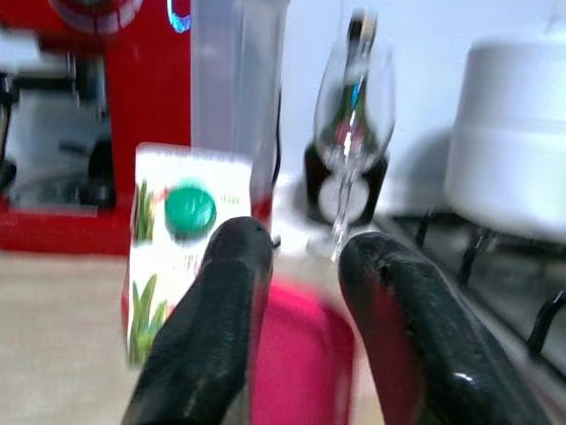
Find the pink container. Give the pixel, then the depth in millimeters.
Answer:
[297, 376], 121 millimeters

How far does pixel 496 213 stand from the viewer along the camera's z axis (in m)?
0.378

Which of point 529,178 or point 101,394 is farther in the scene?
point 529,178

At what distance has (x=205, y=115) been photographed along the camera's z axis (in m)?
0.337

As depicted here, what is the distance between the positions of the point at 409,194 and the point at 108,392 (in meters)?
0.457

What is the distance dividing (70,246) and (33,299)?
2.85 inches

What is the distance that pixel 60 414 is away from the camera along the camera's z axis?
18.9cm

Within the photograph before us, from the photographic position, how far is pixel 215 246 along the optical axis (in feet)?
0.314

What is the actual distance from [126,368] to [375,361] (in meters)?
0.178

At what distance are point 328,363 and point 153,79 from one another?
0.277 m

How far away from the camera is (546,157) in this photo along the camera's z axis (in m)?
0.345

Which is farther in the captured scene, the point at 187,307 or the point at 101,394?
the point at 101,394

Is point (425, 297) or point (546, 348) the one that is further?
point (546, 348)

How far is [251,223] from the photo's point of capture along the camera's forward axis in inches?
4.30

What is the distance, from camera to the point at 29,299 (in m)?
0.283

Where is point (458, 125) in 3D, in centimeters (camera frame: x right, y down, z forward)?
(18.3, -9.1, 42.9)

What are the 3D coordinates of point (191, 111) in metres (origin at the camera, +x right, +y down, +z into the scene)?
(-0.075, -0.082, 0.331)

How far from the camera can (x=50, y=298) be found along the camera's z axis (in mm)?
287
